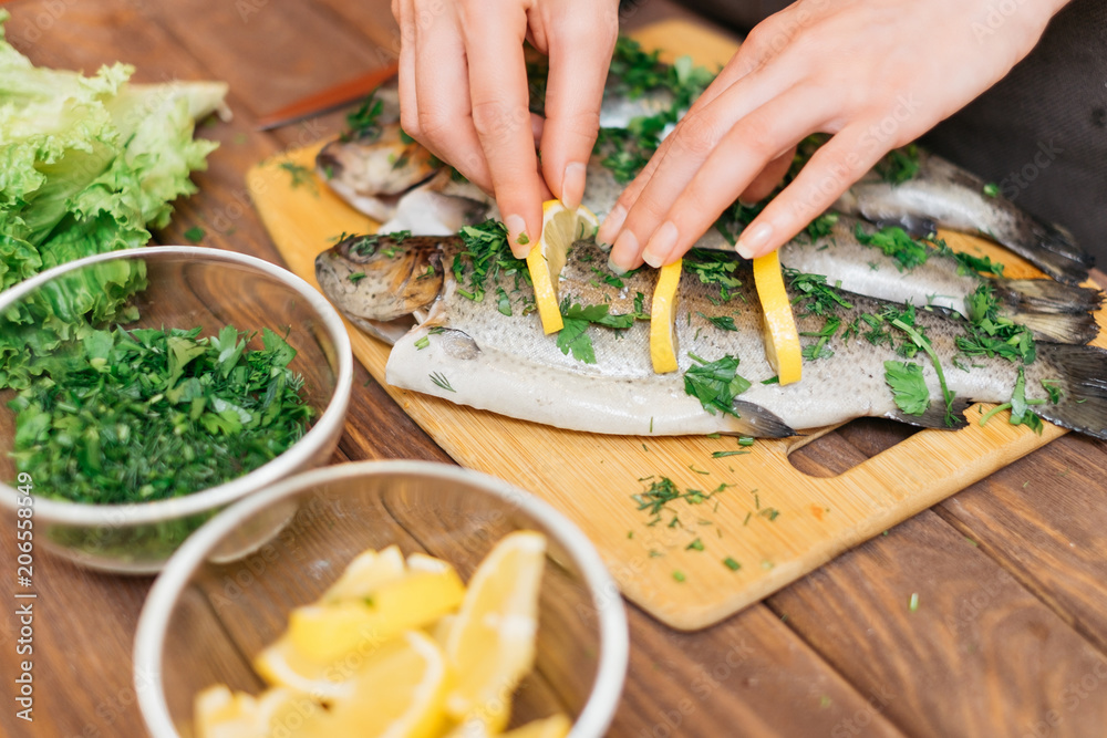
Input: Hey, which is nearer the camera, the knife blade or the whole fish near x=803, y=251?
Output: the whole fish
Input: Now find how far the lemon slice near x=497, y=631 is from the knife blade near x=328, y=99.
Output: about 36.2 cm
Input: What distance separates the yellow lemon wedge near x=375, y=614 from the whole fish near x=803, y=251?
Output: about 26.7 cm
